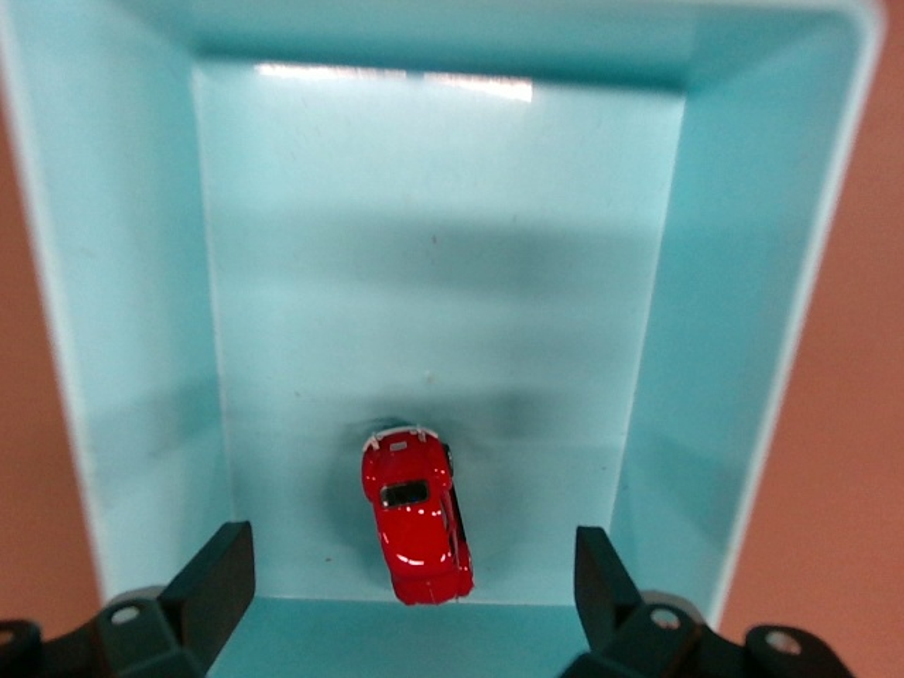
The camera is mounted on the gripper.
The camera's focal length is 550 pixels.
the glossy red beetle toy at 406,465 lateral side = left
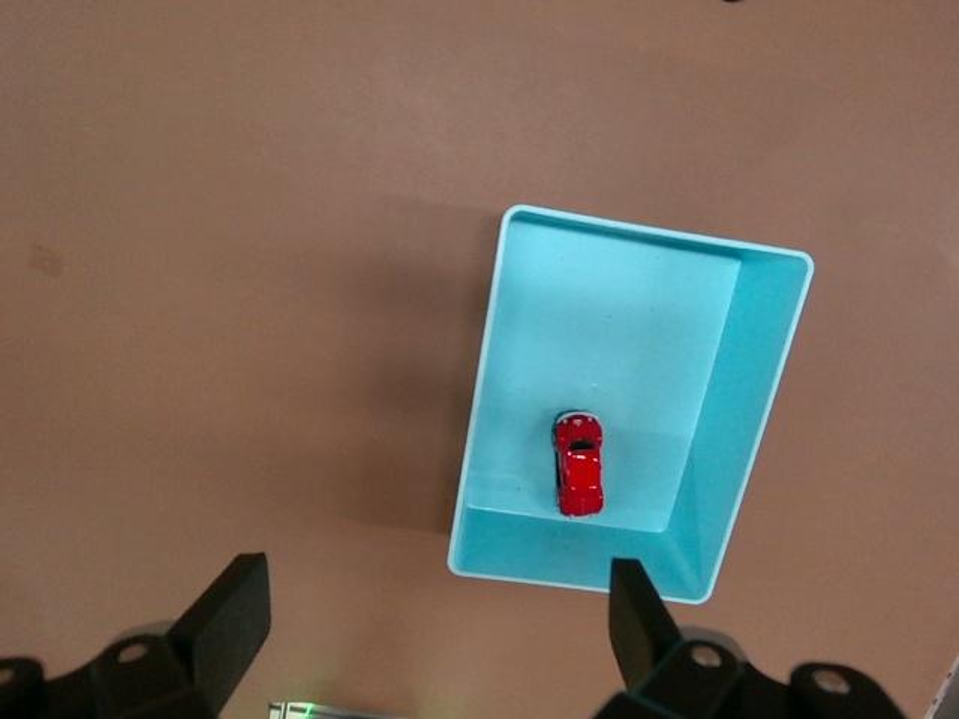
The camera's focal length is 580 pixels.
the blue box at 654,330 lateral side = right
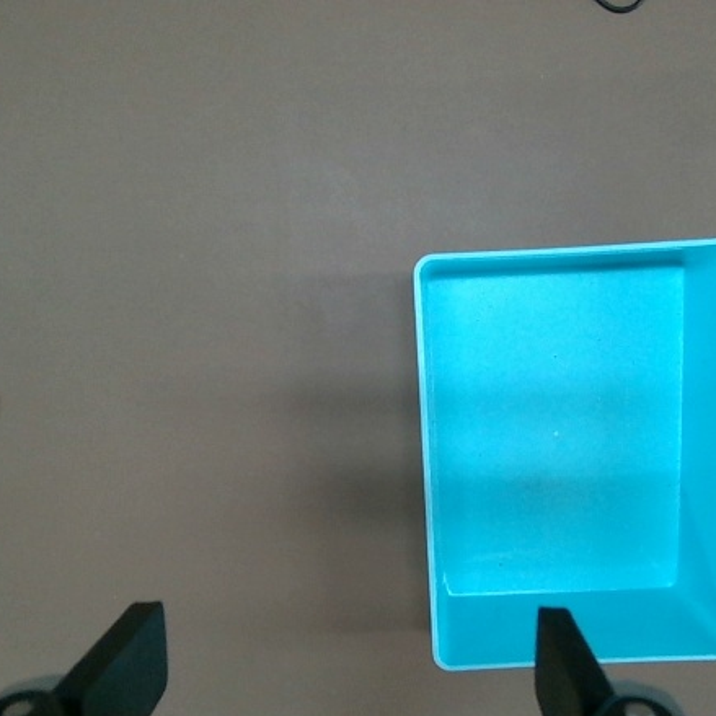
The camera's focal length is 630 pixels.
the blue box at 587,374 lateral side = right
